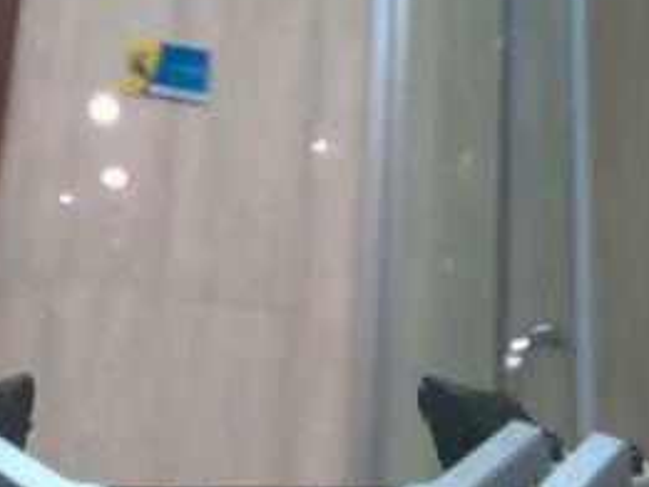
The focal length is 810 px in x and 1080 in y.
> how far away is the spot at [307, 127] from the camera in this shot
about 46.1 inches
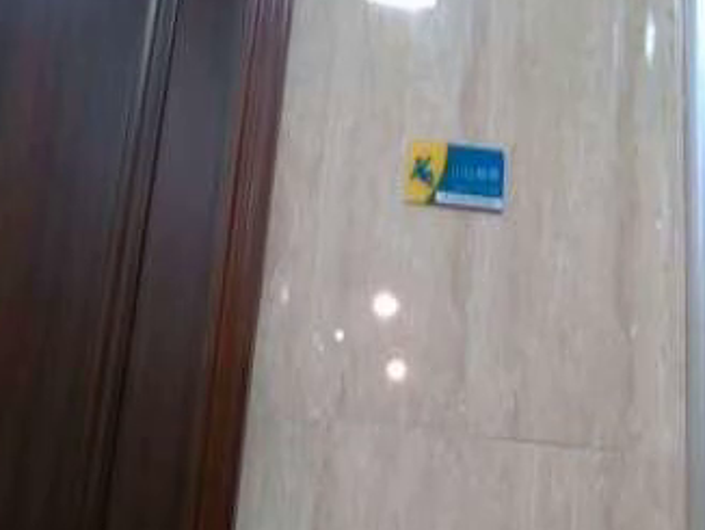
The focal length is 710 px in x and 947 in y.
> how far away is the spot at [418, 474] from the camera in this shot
about 30.0 inches
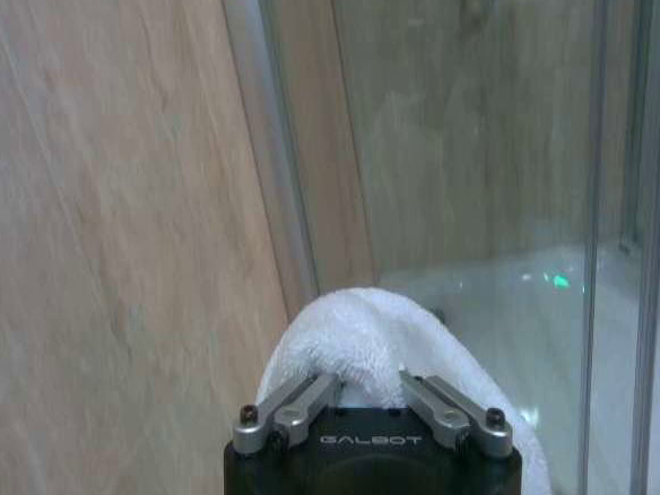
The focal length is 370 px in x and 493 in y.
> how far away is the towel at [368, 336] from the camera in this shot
about 6.3 inches
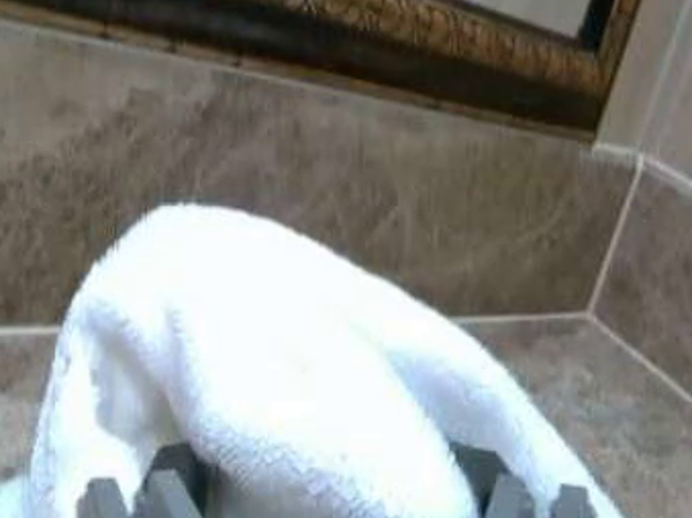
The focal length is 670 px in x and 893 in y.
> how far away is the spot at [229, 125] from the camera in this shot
about 12.9 inches
